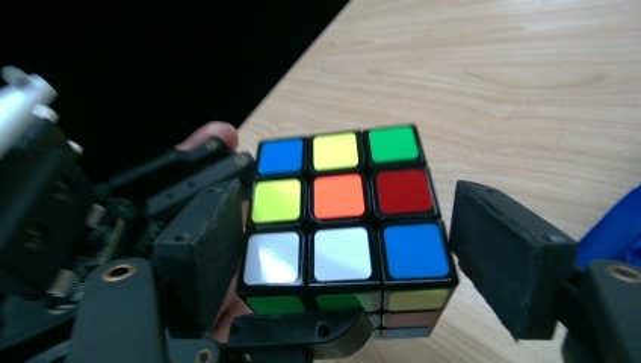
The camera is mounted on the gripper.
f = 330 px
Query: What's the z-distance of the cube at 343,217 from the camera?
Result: Roughly 10.2 centimeters.
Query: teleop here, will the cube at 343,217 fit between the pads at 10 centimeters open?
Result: yep
